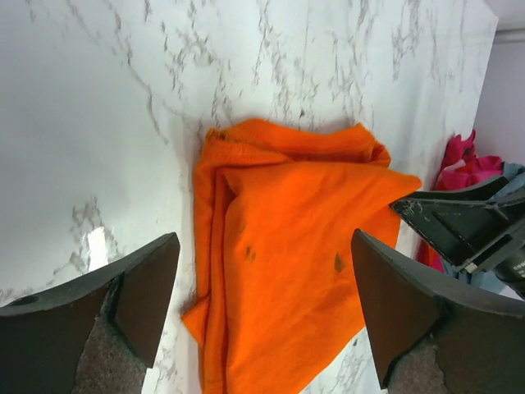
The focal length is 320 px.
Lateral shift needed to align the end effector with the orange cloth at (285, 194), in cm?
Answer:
Right by 1.3 centimetres
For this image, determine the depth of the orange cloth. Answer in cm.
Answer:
21.0 centimetres
